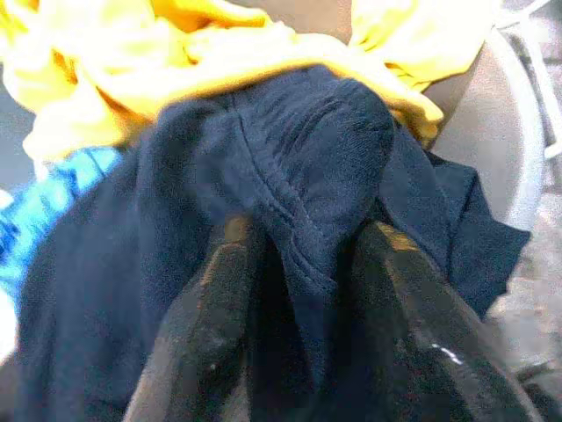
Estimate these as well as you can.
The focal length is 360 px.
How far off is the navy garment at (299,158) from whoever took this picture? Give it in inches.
The navy garment at (299,158) sits about 4.0 in away.

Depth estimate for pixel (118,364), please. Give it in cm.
Roughly 10.4 cm.

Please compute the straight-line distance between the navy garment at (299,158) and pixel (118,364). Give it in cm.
They're about 8.0 cm apart.

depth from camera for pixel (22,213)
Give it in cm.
I'd estimate 14.2 cm.

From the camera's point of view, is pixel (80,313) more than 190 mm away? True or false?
false

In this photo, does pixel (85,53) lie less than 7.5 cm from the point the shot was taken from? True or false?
false

